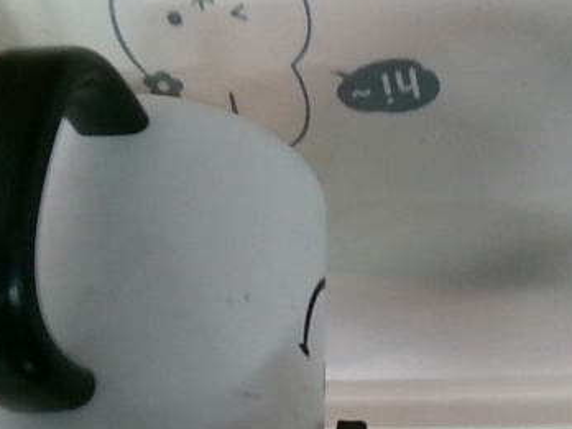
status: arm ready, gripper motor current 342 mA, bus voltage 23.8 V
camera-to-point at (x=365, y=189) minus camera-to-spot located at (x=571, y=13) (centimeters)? Around 4.0 centimeters deeper.
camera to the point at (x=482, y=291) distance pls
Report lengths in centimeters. Its depth is about 21.2 centimeters.
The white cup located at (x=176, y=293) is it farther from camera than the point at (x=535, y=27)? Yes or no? No.
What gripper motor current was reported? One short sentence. The gripper motor current was 342 mA.
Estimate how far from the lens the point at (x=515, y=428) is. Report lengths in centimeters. Roughly 23.4 centimeters.
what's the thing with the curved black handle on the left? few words a white mug
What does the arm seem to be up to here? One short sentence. It can't be told for sure from one frame, but it may be reaching for or handling the mug.
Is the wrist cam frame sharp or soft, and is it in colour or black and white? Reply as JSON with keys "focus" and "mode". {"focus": "soft", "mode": "colour"}
